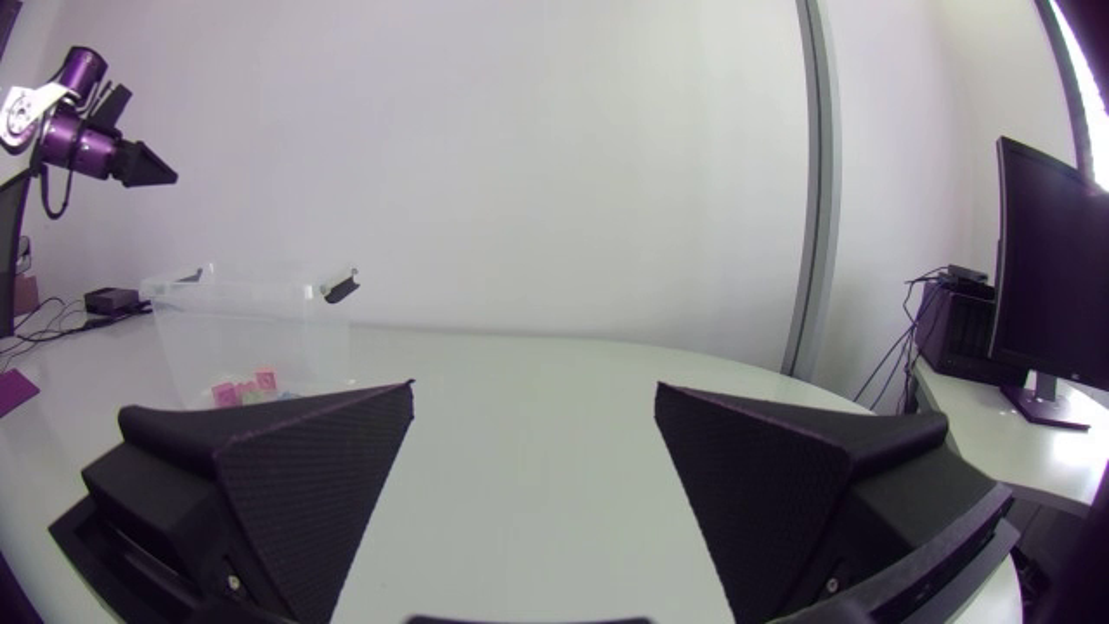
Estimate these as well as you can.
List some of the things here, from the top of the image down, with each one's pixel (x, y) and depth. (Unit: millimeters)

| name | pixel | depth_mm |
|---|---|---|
| clear plastic bin | [219, 326] | 337 |
| pink small package | [226, 396] | 375 |

